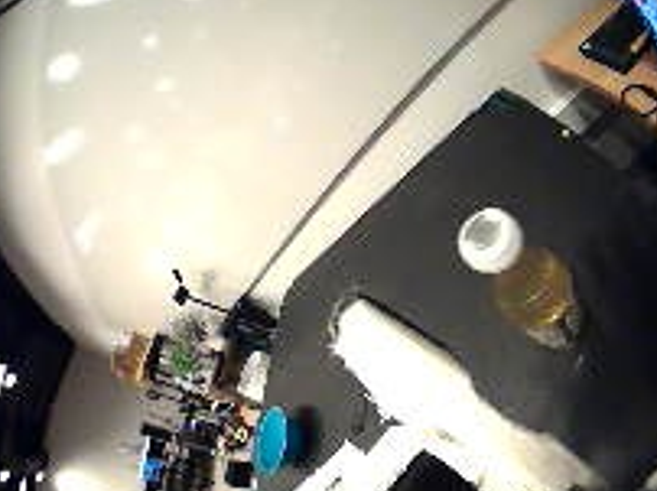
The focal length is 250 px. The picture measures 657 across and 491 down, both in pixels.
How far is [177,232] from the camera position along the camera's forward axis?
1079 mm

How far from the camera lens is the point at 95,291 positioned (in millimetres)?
1706

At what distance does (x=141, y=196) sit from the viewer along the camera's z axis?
3.112 ft

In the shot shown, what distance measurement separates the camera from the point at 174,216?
101.2cm

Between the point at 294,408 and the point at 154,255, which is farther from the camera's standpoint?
the point at 154,255

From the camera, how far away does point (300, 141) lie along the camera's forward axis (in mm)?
744

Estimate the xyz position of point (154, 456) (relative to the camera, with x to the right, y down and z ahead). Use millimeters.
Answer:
(-2934, 3517, 2666)

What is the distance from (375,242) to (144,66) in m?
0.938

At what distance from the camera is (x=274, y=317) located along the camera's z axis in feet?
4.871

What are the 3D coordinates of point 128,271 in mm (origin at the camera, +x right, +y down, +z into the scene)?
(-1363, 152, 1391)

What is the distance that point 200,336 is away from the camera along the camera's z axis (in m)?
1.517

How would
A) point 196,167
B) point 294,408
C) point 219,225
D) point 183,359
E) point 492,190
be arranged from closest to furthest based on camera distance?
point 492,190, point 294,408, point 196,167, point 219,225, point 183,359

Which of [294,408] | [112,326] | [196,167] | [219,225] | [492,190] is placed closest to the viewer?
[492,190]

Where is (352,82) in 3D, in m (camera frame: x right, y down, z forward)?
(0.068, -0.437, 0.604)

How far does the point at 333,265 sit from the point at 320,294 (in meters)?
0.116

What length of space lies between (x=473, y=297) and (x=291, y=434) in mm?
494

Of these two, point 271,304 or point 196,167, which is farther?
point 271,304

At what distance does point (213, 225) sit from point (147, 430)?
4611mm

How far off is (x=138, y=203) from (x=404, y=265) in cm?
116.7

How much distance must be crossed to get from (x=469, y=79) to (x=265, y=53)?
1.772ft

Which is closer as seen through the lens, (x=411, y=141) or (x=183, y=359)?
(x=411, y=141)

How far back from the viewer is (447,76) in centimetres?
54.0

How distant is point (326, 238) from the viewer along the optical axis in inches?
39.45
